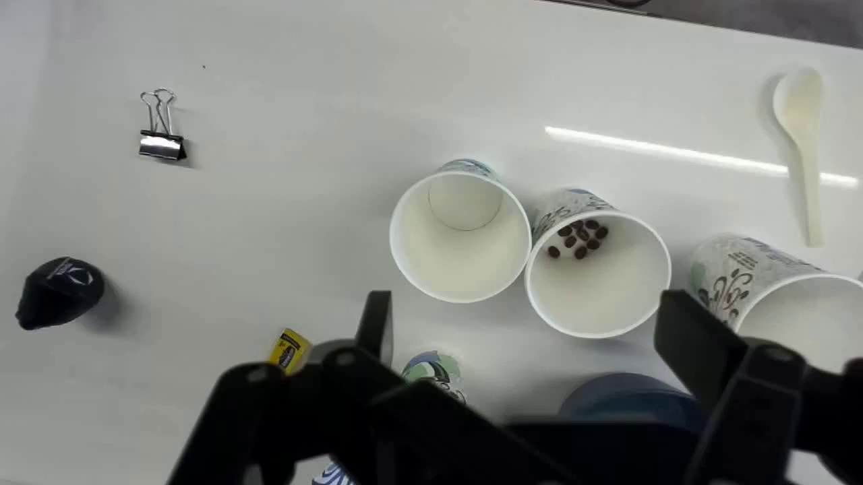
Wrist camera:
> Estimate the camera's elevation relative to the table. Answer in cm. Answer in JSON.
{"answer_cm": 39.7}
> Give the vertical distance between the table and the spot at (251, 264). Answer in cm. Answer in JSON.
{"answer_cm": 0.0}
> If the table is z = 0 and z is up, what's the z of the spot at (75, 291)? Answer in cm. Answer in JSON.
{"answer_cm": 3.7}
